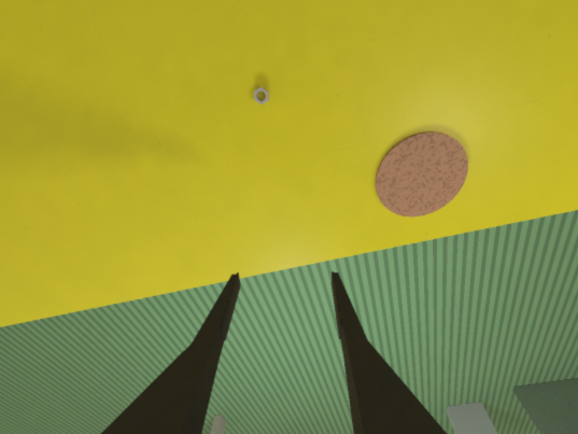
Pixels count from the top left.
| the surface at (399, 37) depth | 214 mm. |
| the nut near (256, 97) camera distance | 239 mm. |
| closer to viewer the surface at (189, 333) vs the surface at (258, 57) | The surface at (258, 57). |
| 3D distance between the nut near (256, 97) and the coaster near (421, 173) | 188 mm. |
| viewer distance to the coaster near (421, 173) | 273 mm. |
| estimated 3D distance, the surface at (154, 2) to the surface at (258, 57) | 90 mm. |
